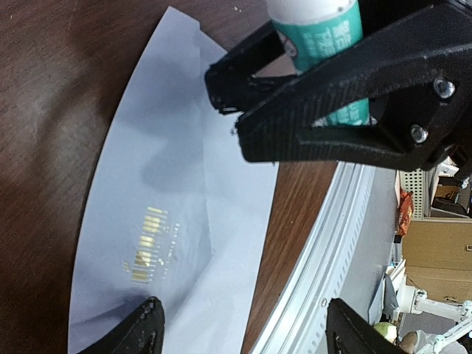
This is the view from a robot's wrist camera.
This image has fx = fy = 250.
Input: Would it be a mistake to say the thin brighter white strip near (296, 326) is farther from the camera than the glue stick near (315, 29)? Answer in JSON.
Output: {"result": "no"}
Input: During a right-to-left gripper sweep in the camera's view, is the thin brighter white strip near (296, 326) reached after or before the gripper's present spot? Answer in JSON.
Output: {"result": "before"}
